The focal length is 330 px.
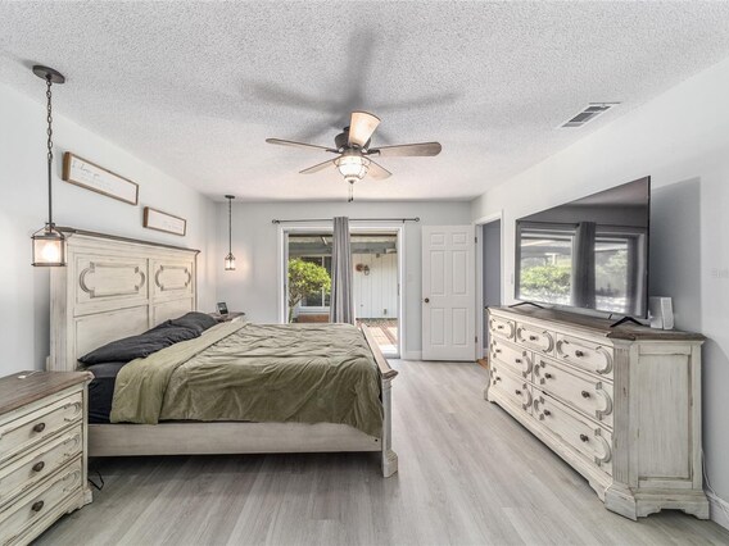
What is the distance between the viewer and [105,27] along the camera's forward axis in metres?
1.42

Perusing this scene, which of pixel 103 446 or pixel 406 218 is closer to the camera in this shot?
pixel 103 446

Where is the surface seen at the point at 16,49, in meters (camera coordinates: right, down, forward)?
(-1.74, -1.12, 1.53)

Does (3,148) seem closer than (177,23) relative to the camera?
No

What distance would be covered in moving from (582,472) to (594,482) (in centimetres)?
10

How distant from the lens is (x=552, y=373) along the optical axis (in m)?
2.43

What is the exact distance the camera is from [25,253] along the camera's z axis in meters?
1.92

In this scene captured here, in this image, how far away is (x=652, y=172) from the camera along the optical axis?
2249mm

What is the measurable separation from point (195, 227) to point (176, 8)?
3.29 m

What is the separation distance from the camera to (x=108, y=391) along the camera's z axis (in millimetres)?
1994

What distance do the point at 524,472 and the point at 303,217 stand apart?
4069 mm

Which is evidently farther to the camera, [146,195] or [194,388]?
[146,195]

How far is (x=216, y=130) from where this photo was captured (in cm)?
245

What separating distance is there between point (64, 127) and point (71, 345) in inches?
60.6

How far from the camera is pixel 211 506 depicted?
71.2 inches

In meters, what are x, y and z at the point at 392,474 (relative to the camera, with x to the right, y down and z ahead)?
(0.17, 1.32, 2.14)

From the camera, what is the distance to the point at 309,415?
210 centimetres

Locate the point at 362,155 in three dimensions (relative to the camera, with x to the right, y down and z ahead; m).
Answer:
(-0.02, -0.80, 2.23)

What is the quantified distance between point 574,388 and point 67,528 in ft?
9.92

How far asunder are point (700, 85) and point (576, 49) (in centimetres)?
87

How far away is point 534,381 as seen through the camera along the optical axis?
265 cm

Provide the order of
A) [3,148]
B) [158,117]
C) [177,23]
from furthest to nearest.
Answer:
[158,117] > [3,148] > [177,23]

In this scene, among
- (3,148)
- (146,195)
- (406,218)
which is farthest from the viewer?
(406,218)
